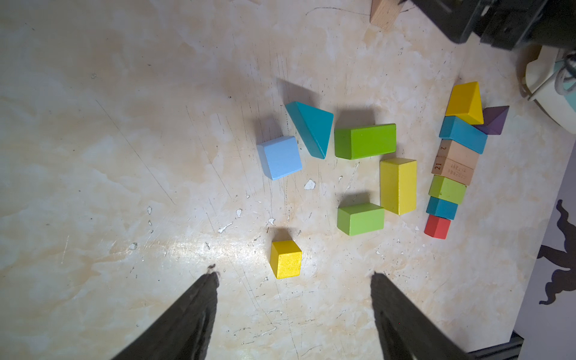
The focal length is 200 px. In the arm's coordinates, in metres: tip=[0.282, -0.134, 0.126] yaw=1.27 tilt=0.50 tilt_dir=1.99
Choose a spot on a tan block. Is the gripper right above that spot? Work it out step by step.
Tan block: pixel (453, 150)
Where the gripper would land: (245, 210)
Gap right in the image ≈ 0.293 m
Gap up in the image ≈ 0.050 m
Image right, in the arm's axes = (cos(yaw), sin(yaw)) = (cos(1.27), sin(1.27)) = (0.296, 0.955)
Image up, in the arm's axes = (-sin(yaw), cos(yaw)) = (-0.955, 0.296)
Move = gap right × image right + gap up × image up = 0.293 × (0.296, 0.955) + 0.050 × (-0.955, 0.296) = (0.039, 0.295) m
Goal = tip + move = (0.282, -0.134) + (0.039, 0.295) = (0.321, 0.161) m
Length of the move = √(0.039² + 0.295²) = 0.298 m
Lined up (within 0.02 m)? 0.298 ≥ 0.02, so no
